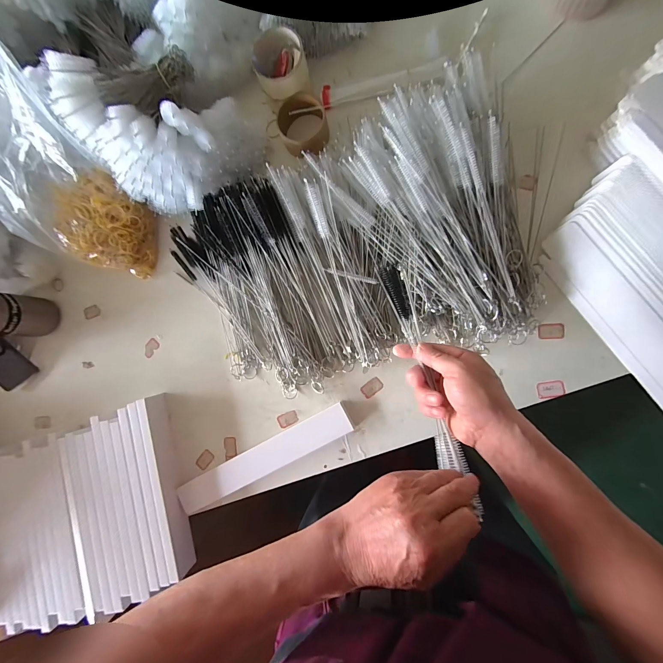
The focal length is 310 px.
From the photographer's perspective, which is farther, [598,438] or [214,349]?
[598,438]

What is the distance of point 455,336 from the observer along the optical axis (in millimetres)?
481

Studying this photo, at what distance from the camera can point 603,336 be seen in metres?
0.457

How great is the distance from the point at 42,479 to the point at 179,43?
2.566 ft

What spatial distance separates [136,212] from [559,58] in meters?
0.713

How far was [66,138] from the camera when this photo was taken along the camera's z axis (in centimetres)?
43.4

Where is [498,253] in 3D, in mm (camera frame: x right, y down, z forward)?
(237, -110, 440)

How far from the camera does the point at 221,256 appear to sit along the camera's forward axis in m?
0.531

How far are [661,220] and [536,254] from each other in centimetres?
14.1

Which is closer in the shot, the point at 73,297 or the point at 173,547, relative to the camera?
the point at 173,547

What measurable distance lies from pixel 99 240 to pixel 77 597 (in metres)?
0.619

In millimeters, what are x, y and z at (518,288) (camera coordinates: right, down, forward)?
(276, -63, 458)

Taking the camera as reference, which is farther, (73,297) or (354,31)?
(73,297)

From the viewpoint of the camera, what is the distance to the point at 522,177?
48.0 centimetres

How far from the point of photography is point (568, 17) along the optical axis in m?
0.475

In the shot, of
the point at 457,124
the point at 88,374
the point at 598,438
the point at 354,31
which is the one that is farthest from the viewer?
the point at 598,438

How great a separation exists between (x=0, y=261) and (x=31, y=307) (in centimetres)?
10.0

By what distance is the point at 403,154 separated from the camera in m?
0.419

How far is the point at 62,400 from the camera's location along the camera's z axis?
2.043 ft

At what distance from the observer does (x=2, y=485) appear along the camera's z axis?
0.578 m

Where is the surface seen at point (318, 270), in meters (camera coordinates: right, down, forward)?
(-0.021, -0.098, 0.495)

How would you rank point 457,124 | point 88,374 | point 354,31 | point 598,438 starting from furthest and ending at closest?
1. point 598,438
2. point 88,374
3. point 354,31
4. point 457,124

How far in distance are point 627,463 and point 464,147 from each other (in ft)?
4.161
